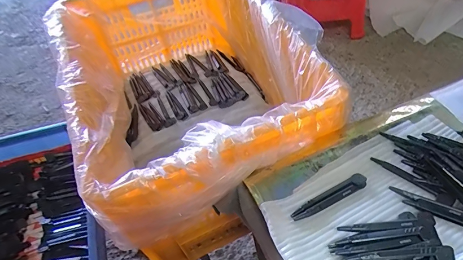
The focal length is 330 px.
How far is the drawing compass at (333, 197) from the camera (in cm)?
36.4
